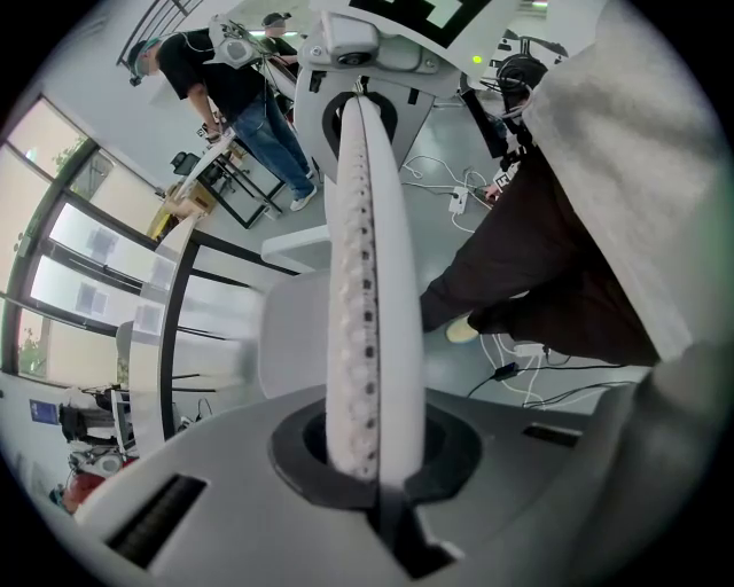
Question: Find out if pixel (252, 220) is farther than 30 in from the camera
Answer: Yes

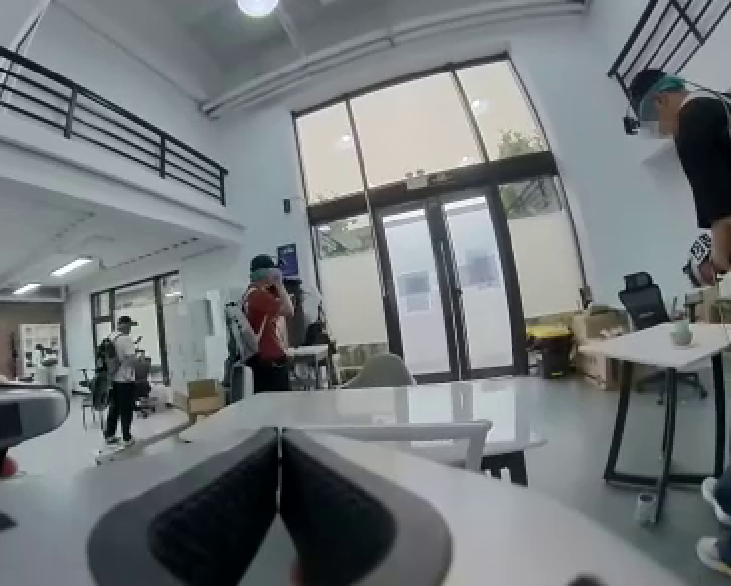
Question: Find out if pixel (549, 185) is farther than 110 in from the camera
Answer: Yes

